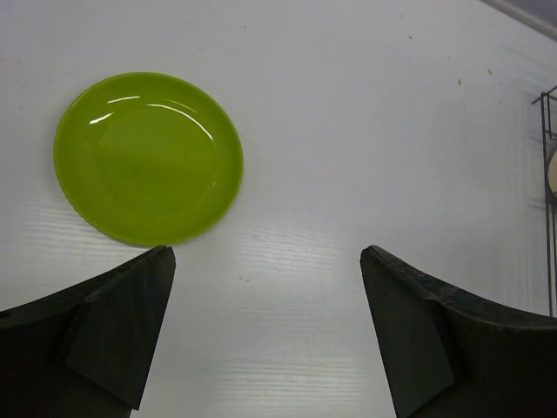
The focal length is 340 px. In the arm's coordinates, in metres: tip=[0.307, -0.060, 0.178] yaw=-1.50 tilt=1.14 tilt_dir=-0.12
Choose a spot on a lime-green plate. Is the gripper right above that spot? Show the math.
Lime-green plate: pixel (150, 161)
Going straight down, the gripper lands at: (202, 269)
Error right in the image ≈ -0.051 m
Error up in the image ≈ 0.093 m
Image right, in the arm's axes = (cos(yaw), sin(yaw)) = (cos(-1.50), sin(-1.50)) = (0.071, -0.997)
Image up, in the arm's axes = (-sin(yaw), cos(yaw)) = (0.997, 0.071)
Move = error right × image right + error up × image up = -0.051 × (0.071, -0.997) + 0.093 × (0.997, 0.071) = (0.089, 0.057) m
New position = tip + move = (0.307, -0.060) + (0.089, 0.057) = (0.396, -0.003) m
Distance to move = √(0.089² + 0.057²) = 0.106 m
Lined up (within 0.02 m)? 0.106 ≥ 0.02, so no
